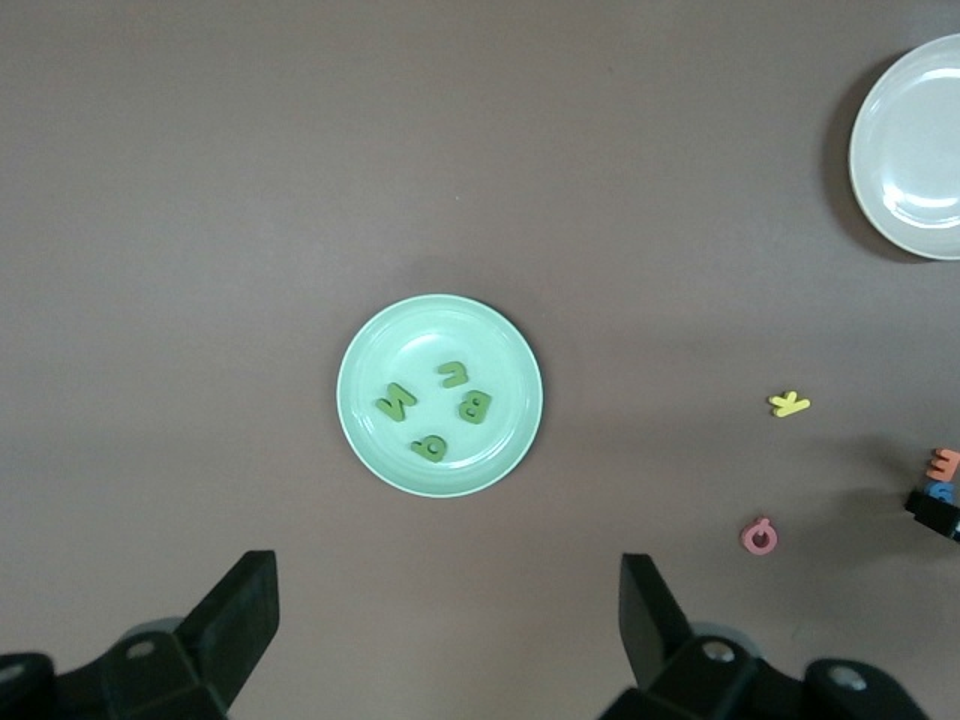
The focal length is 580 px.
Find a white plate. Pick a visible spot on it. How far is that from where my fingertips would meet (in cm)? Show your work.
Where the fingertips would meet: at (448, 586), depth ≈ 16.4 cm
White plate: at (905, 143), depth ≈ 53.5 cm
Ahead = object depth - fingertip depth = 53.5 - 16.4 = 37.1 cm
Right of the fingertips ≈ 40.0 cm
Down from the fingertips ≈ -26.9 cm
Total distance = sqrt(ahead^2 + right^2 + down^2) = sqrt(37.1^2 + 40.0^2 + (-26.9)^2) = 60.8 cm
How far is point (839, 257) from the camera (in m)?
0.562
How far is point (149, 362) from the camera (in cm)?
59.4
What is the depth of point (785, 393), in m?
0.579
